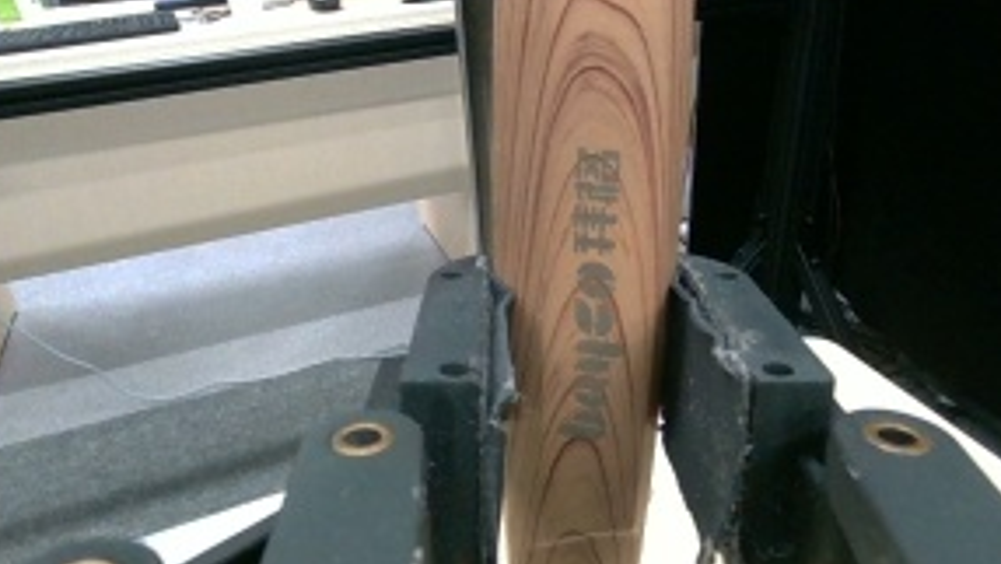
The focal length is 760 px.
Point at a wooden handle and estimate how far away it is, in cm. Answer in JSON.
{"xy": [589, 85], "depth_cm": 9.3}
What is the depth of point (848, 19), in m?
1.361
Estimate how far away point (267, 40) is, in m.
1.266
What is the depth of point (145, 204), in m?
1.557
